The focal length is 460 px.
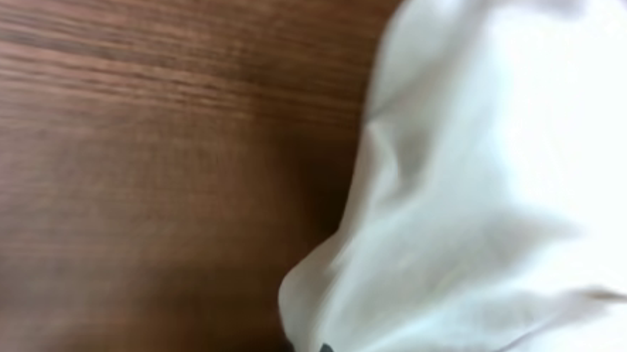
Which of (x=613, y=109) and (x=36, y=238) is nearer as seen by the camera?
(x=36, y=238)

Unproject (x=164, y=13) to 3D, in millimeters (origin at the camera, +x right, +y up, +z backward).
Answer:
(-39, 43, -124)

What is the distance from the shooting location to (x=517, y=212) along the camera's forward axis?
158 millimetres

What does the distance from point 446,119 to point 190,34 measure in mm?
79

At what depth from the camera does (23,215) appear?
0.12 metres

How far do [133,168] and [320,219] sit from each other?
0.06 metres

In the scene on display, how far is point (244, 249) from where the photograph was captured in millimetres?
141

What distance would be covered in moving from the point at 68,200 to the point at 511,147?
13.6 centimetres

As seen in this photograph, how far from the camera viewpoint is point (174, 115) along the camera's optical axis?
0.13m

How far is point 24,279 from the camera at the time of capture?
121 mm

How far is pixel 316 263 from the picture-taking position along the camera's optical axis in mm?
145

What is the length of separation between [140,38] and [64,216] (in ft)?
0.17

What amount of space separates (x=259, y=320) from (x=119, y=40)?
9.2cm

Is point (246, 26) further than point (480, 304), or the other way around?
point (480, 304)

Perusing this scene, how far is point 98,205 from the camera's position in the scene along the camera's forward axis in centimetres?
12.5

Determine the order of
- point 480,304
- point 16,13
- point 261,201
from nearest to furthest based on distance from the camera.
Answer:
point 16,13, point 261,201, point 480,304

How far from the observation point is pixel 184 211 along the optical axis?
0.436 feet

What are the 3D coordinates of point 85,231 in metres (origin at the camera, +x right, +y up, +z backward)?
(-0.063, -0.015, -0.125)

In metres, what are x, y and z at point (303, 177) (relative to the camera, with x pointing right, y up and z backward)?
(-0.003, -0.001, -0.144)

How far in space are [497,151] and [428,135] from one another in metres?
0.03

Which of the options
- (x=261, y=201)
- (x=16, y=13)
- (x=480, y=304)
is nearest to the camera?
(x=16, y=13)

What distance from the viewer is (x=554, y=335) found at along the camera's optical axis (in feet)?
0.58

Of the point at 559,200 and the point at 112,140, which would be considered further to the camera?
the point at 559,200
